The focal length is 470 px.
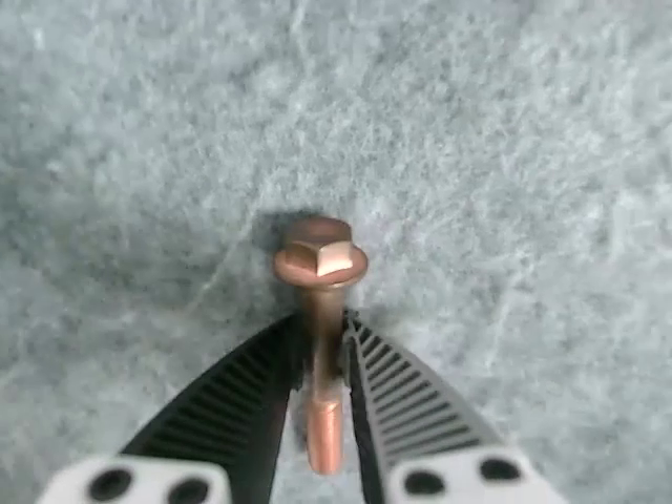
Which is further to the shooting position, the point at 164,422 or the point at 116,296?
the point at 116,296

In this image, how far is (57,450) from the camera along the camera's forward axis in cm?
13.7

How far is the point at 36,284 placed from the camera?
113 mm

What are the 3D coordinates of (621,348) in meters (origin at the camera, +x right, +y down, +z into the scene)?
(0.070, 0.024, 0.118)

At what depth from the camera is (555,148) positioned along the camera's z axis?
96 millimetres

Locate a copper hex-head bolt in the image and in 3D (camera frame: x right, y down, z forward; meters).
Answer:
[320,264], at (-0.003, 0.003, 0.096)

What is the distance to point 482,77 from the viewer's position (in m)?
0.091

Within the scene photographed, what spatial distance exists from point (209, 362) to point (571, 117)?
10.0cm

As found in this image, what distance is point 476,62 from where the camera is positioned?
0.295 ft

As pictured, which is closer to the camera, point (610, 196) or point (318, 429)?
point (610, 196)

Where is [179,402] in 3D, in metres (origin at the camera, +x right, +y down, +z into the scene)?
(-0.030, 0.029, 0.092)

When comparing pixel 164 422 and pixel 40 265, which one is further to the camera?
pixel 40 265

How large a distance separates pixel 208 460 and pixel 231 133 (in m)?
0.062

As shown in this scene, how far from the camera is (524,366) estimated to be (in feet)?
0.396

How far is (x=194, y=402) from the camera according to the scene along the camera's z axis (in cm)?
9.2

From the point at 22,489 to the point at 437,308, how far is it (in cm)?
13.9

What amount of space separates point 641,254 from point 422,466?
72 mm

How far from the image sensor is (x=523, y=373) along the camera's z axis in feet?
0.399
